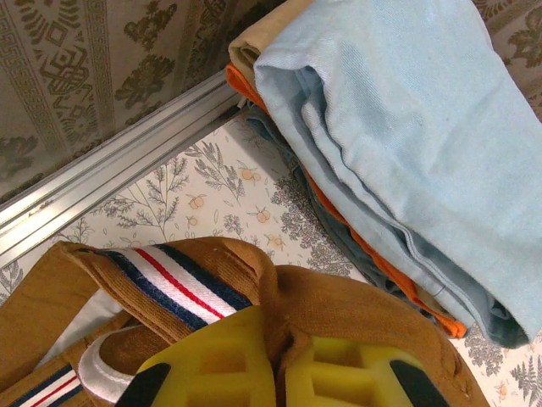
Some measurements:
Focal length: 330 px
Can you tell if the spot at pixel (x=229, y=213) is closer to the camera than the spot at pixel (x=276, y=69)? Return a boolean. False
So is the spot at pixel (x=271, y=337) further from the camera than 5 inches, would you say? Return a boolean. False
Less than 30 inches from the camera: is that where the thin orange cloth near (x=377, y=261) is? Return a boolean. True
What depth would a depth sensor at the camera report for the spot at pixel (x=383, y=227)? ~11.5 inches.
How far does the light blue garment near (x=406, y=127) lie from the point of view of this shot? ~11.7 inches.
